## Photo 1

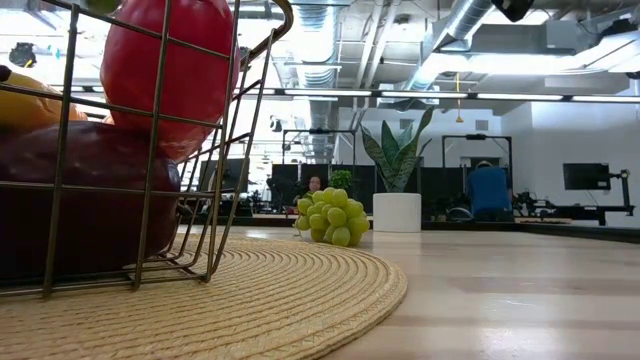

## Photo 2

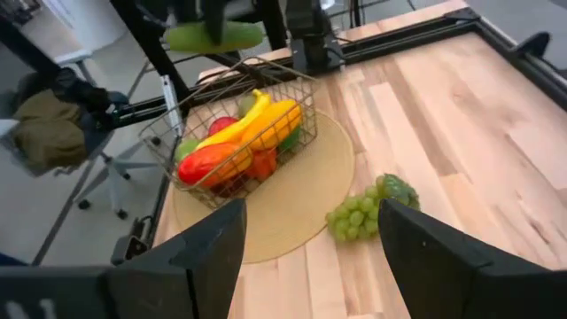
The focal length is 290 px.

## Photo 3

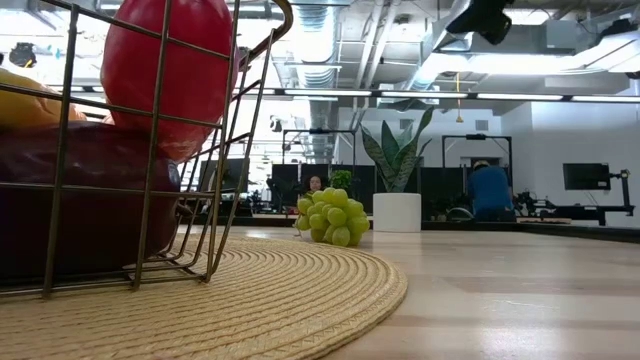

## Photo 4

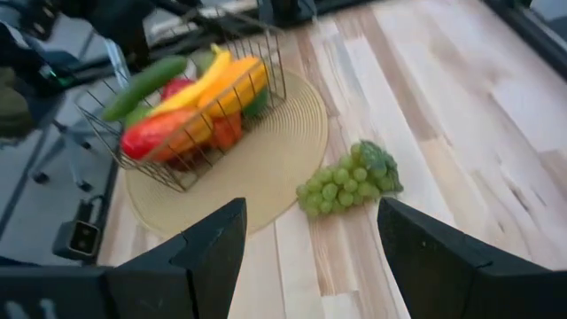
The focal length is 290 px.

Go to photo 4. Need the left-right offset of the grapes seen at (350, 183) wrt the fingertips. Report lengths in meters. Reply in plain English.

I'd say 0.066 m to the right.

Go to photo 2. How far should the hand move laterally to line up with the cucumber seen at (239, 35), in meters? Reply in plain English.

Looks like 0.069 m to the left.

